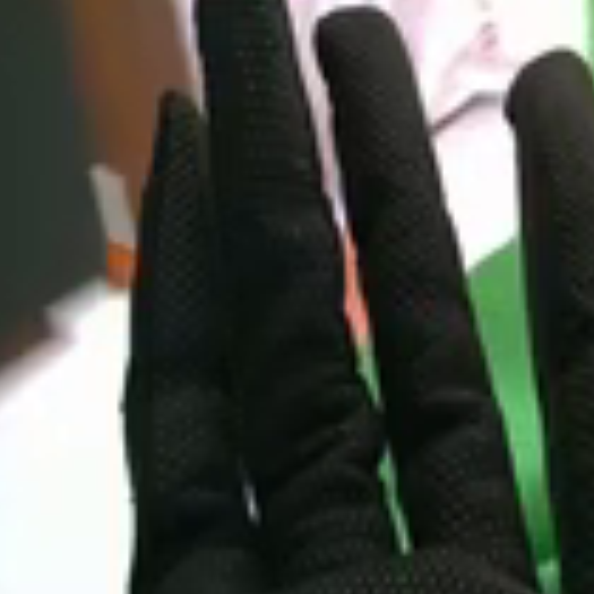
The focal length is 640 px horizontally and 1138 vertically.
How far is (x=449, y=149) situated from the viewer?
0.725 metres

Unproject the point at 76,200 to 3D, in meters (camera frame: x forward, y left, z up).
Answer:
(0.341, 0.105, 0.027)

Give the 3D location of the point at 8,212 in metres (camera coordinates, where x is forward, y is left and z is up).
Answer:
(0.302, 0.120, 0.021)

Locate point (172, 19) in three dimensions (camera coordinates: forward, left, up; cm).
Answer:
(45.6, 8.1, 10.6)

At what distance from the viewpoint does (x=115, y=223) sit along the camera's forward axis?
36.9 centimetres

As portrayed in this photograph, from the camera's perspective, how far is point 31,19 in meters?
0.334

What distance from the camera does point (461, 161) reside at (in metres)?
0.725

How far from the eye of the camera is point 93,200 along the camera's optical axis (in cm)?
35.4

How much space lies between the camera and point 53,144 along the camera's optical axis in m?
0.334

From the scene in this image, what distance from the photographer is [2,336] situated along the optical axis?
0.288 m

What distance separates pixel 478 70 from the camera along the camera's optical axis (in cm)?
70.4

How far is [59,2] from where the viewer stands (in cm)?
35.4
